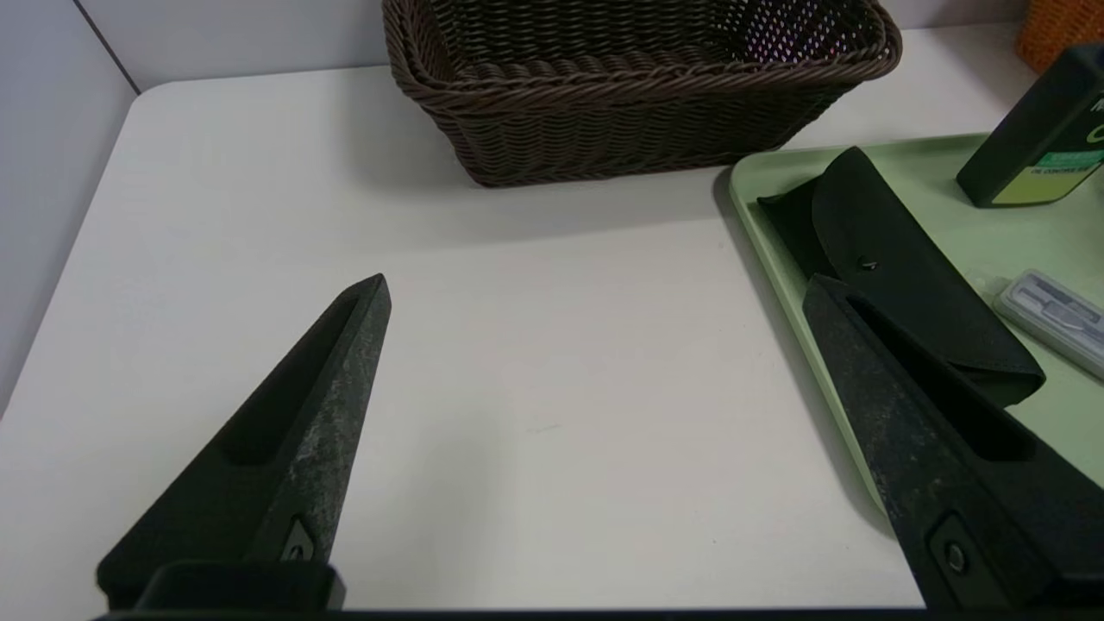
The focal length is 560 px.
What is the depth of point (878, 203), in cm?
32.9
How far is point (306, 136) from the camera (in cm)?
41.1
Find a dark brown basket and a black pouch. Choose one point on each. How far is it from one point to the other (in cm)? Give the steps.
Dark brown basket: at (573, 89), depth ≈ 28.7 cm
Black pouch: at (856, 240), depth ≈ 32.0 cm
Offset in the image plane ≈ 18.2 cm
Depth offset = 32.0 - 28.7 = 3.3 cm
Distance = √(offset in the image plane² + depth offset²) = √(18.2² + 3.3²) = 18.5 cm
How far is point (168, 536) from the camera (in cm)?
6.2
